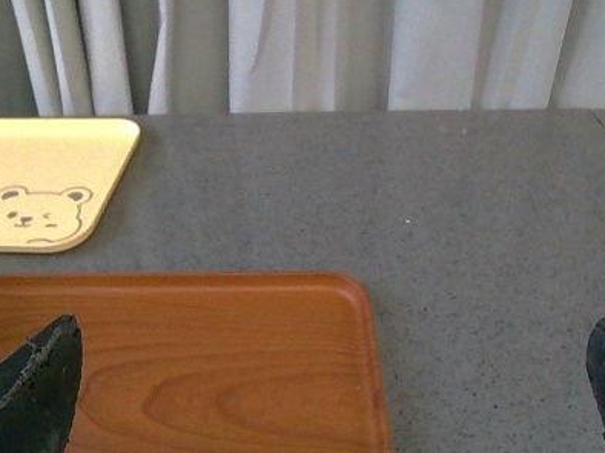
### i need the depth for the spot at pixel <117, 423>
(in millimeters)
Close to 368 millimeters.

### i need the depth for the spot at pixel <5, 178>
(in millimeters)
Close to 593 millimeters.

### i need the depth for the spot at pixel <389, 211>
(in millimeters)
Close to 551 millimeters.

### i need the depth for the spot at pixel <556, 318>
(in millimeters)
Close to 444 millimeters.

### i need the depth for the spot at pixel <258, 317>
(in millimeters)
Close to 440 millimeters.

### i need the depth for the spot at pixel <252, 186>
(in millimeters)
Close to 584 millimeters.

